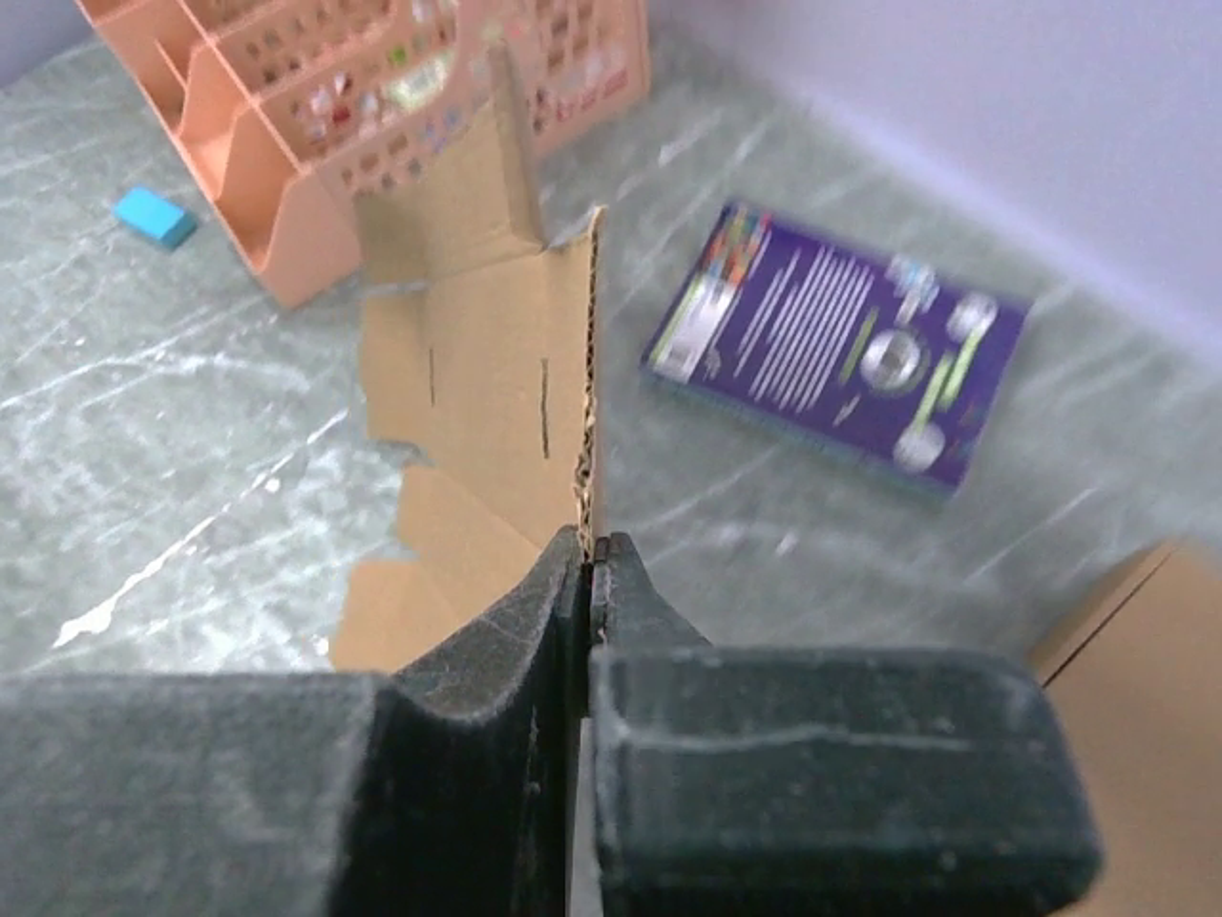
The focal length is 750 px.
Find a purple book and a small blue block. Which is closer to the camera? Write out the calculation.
Purple book: pixel (842, 342), depth ~ 44.7 cm
Small blue block: pixel (149, 214), depth ~ 55.7 cm
Compare the depths: 44.7 < 55.7
Closer: purple book
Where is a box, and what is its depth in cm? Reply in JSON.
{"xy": [1127, 667], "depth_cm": 32.2}
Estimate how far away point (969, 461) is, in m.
0.41
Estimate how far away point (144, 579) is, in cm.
45.0
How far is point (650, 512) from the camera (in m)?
0.44
